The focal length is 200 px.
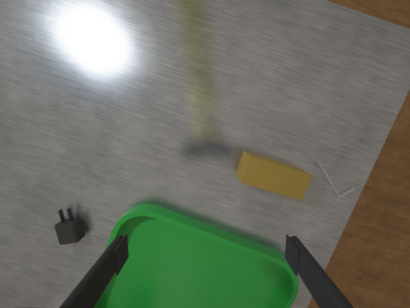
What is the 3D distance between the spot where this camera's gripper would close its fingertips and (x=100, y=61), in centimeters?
26.7

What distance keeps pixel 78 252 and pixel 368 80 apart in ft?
1.585

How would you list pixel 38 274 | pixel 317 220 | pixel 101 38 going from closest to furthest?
pixel 101 38, pixel 317 220, pixel 38 274

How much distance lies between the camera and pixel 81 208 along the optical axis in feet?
0.996

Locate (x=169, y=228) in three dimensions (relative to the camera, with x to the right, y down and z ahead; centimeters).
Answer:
(-5.3, 11.1, 30.3)

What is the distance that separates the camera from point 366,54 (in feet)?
0.852

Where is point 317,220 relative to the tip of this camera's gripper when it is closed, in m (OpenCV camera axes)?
(0.166, 0.039, 0.167)

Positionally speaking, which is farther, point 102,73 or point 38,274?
point 38,274

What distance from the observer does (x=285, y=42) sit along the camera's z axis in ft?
0.851

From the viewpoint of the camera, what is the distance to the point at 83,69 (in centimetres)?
27.0

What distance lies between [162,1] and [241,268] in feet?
1.266

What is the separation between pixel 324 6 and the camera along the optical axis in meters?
0.251

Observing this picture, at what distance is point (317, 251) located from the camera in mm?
307

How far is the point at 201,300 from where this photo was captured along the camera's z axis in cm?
32.2

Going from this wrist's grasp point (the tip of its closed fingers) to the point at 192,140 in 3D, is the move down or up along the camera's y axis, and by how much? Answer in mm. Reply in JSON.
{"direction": "up", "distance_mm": 79}

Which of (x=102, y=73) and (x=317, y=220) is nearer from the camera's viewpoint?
(x=102, y=73)

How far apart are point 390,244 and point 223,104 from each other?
1226 mm

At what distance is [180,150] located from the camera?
11.26 inches

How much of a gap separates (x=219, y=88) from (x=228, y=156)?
0.092 m

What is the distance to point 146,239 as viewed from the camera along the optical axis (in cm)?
30.6

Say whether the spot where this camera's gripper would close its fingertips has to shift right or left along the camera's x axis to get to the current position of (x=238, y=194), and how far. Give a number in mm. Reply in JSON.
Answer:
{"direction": "right", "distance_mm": 47}

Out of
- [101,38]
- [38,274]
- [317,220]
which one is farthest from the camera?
[38,274]

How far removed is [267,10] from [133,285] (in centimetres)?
43.9

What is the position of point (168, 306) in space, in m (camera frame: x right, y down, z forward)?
(-0.059, 0.246, 0.326)

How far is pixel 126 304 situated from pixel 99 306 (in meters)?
0.044

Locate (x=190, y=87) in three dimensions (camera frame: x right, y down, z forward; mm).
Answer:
(-20, -90, 271)
